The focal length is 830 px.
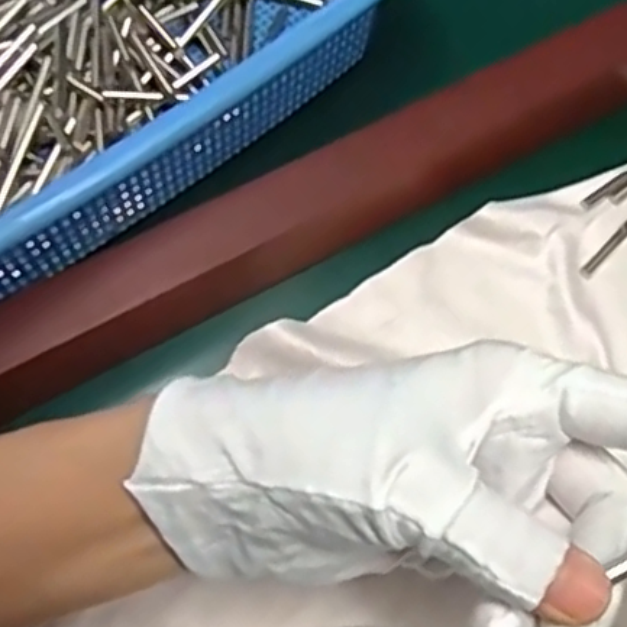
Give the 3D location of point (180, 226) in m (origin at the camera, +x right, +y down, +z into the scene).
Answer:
(-0.049, -0.032, 0.309)

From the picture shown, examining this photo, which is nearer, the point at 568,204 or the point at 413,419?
the point at 413,419

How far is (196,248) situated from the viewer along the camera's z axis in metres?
0.306

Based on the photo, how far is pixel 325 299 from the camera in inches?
13.26

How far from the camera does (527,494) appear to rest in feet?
0.706

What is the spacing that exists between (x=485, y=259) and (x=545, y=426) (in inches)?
5.75

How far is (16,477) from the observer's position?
0.242m

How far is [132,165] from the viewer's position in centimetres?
28.0

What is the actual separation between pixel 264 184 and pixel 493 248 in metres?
0.099

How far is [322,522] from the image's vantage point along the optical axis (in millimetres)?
198

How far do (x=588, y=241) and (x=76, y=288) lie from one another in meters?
0.205

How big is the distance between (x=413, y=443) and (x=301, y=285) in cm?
15.7

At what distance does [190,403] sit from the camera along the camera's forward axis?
22.2 cm

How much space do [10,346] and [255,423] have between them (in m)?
0.121

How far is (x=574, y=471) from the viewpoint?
21.2 centimetres

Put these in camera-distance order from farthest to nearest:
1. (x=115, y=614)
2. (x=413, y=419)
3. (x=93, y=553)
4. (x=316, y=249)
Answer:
(x=316, y=249)
(x=115, y=614)
(x=93, y=553)
(x=413, y=419)

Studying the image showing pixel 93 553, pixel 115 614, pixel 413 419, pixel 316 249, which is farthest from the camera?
pixel 316 249

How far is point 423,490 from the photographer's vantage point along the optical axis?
18.4cm

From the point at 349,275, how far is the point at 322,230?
0.025m

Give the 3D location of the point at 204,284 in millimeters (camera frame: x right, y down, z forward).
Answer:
(-40, -11, 309)

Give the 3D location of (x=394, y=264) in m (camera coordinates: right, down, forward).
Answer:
(0.034, -0.020, 0.342)

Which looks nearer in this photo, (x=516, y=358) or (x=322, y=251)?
(x=516, y=358)

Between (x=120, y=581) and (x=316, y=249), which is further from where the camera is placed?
(x=316, y=249)
